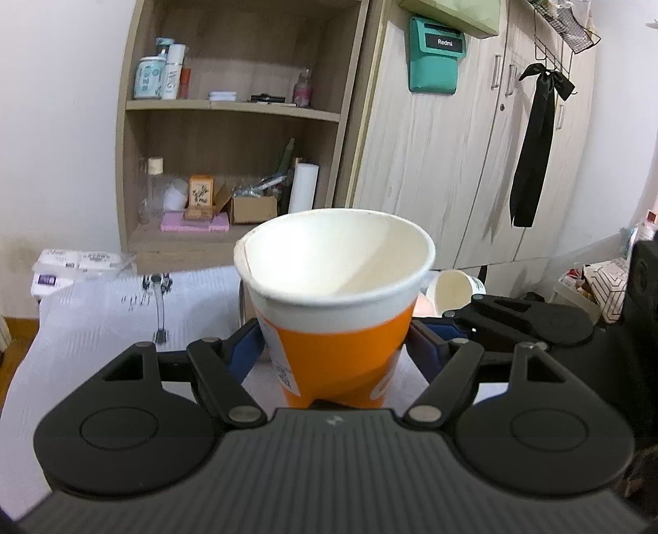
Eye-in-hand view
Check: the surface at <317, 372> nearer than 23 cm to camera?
Yes

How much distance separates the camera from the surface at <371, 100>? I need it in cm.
58.7 cm

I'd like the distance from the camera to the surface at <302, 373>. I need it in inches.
4.5 in

